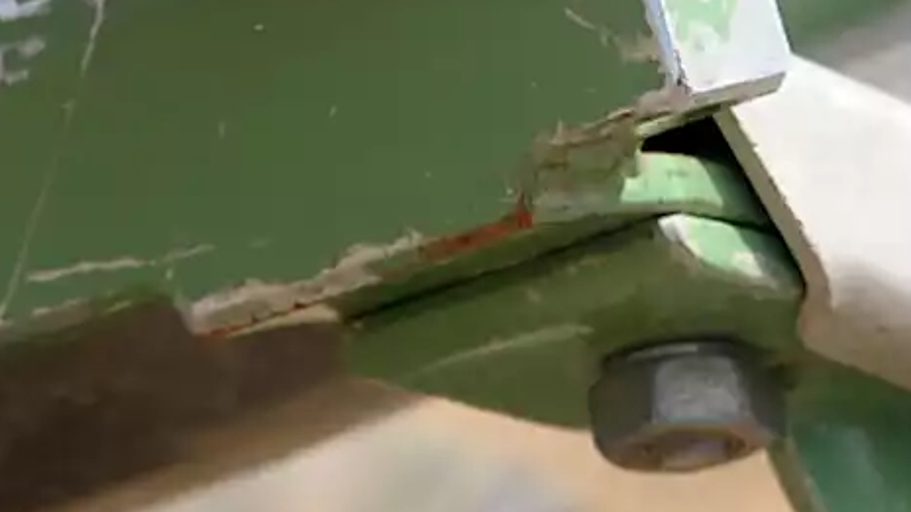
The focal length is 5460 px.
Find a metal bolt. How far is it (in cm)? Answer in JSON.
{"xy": [684, 407], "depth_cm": 77.9}
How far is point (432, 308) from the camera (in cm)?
77.8
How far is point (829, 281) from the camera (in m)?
0.76
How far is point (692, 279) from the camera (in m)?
0.75
